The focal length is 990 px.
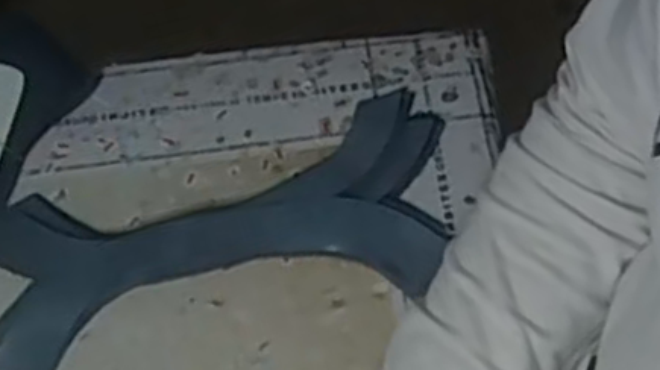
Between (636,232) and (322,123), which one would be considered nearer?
(636,232)

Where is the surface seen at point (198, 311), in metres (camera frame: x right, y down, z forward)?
(-0.070, 0.068, 0.536)

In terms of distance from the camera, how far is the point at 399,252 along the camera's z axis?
0.531 meters

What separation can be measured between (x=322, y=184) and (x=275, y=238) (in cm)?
4.0

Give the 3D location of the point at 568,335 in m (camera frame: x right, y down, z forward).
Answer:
(0.095, 0.060, 0.394)

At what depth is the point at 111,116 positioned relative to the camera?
59.4cm

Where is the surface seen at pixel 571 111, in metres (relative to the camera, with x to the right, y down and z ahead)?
(0.099, -0.030, 0.402)

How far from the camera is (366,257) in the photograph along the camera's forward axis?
0.532 metres

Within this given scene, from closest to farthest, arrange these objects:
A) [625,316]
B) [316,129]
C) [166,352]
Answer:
1. [625,316]
2. [166,352]
3. [316,129]

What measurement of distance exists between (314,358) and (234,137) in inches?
5.65

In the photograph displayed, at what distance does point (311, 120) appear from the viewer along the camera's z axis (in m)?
0.584

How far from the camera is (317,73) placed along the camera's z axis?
1.960 feet

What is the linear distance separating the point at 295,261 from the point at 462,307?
166 mm

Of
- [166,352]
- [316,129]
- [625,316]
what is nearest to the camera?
[625,316]

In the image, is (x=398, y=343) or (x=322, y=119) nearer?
(x=398, y=343)

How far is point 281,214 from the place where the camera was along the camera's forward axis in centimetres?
53.6

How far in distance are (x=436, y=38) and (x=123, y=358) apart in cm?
26.1

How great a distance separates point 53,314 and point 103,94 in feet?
0.463

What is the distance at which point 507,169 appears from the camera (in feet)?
1.352

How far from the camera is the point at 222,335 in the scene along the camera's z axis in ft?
1.727

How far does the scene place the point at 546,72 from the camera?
170.9 centimetres

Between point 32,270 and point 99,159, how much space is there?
7.7 centimetres
